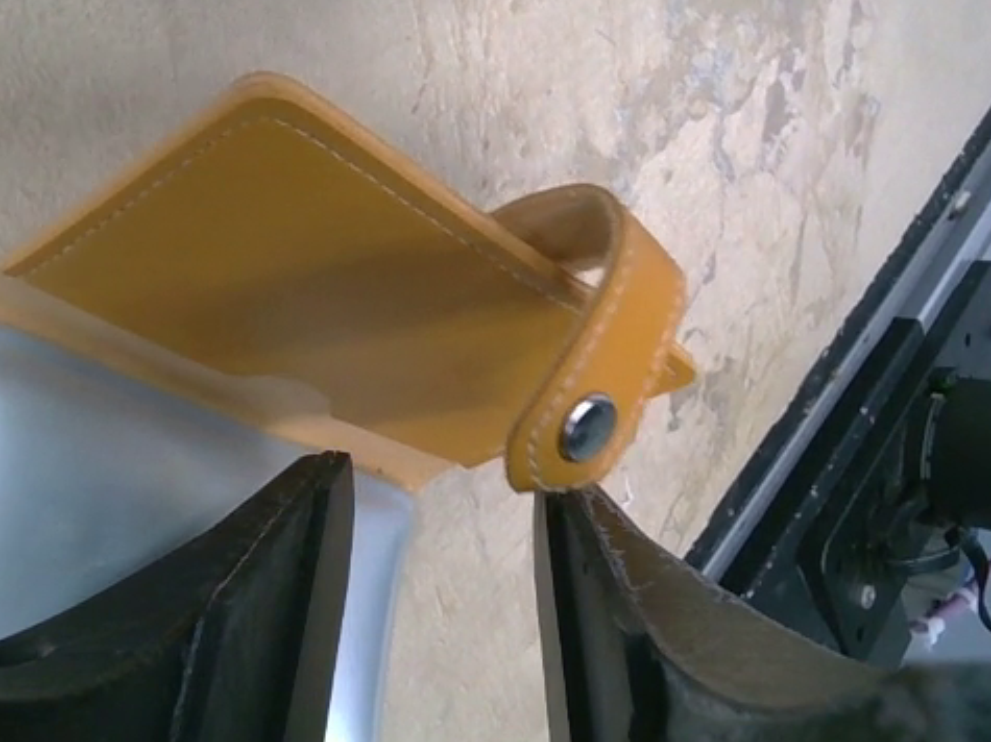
Q1. Along the gripper's forward direction, how far do the fingertips have left to the sleeves at (291, 274)? I need it in mm.
A1. 10 mm

Q2. Operator check: the sleeves at (291, 274) left or right of TCP?
[A] left
[B] right
A2. A

